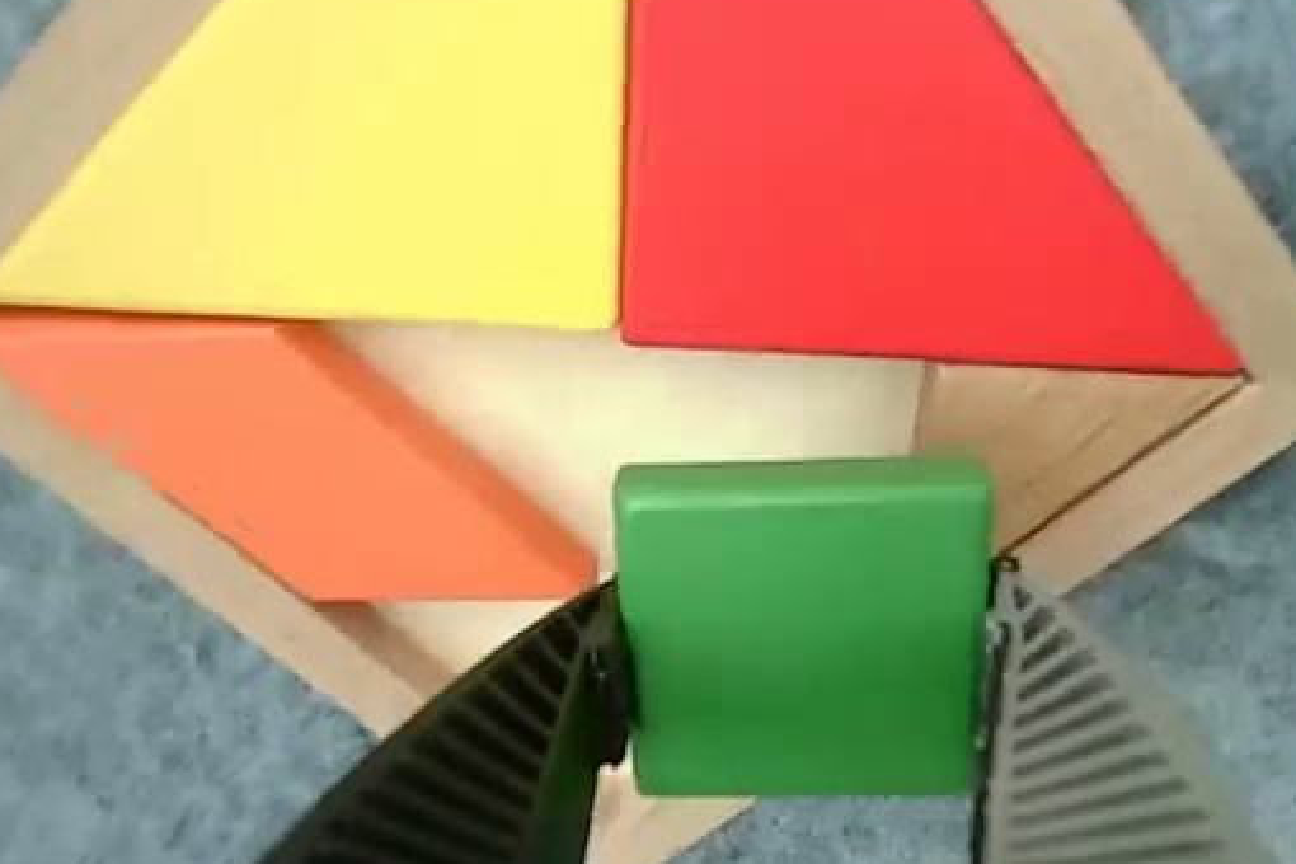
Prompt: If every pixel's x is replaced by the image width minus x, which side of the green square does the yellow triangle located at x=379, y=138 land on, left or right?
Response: right

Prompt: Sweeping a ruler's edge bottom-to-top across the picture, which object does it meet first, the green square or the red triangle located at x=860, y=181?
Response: the green square

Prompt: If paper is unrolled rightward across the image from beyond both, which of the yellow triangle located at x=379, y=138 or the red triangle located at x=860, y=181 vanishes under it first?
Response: the yellow triangle

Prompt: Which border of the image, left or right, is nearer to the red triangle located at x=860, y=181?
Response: right

